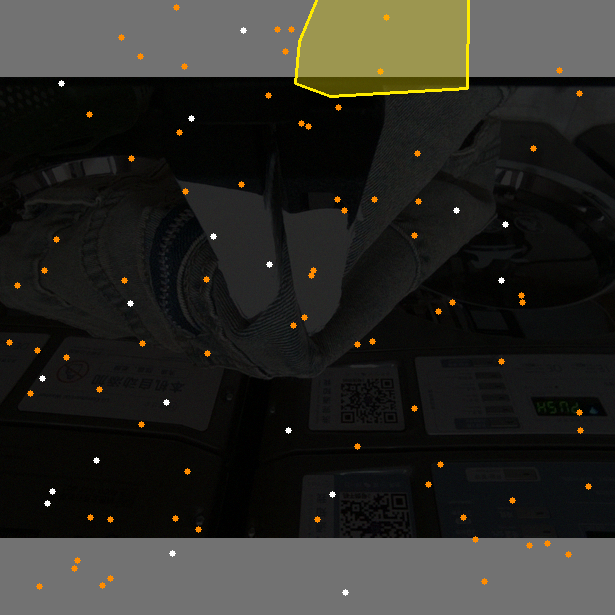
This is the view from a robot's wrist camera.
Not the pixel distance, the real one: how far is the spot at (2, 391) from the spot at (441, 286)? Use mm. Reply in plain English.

Straight-line distance, the spot at (2, 391) to the spot at (441, 286): 551 mm.

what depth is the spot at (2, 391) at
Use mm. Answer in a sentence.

The estimated depth of the spot at (2, 391) from the camera is 448 mm.

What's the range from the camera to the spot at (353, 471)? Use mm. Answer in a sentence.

The camera is separated from the spot at (353, 471) by 390 mm.

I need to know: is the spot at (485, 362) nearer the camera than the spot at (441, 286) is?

Yes

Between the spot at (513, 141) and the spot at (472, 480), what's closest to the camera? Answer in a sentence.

Of the spot at (513, 141) and the spot at (472, 480), the camera is closer to the spot at (472, 480).

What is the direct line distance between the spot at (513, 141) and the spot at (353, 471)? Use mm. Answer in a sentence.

Going straight from the spot at (513, 141) to the spot at (353, 471) covers 923 mm.

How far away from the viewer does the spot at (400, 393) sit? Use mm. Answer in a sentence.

The z-distance from the camera to the spot at (400, 393) is 454 mm.

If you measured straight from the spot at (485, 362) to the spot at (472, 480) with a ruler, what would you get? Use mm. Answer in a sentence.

A string stretched from the spot at (485, 362) to the spot at (472, 480) would measure 147 mm.

